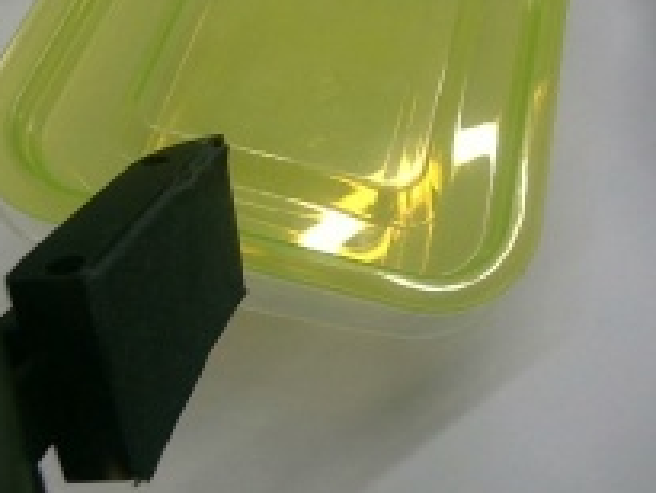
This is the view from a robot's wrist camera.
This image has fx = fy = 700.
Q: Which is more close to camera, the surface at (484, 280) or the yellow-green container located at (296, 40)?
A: The surface at (484, 280)
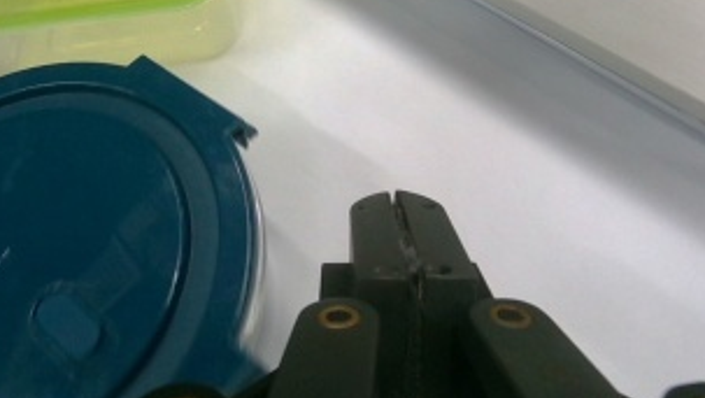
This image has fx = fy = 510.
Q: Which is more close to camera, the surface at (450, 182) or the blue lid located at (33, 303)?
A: The blue lid located at (33, 303)
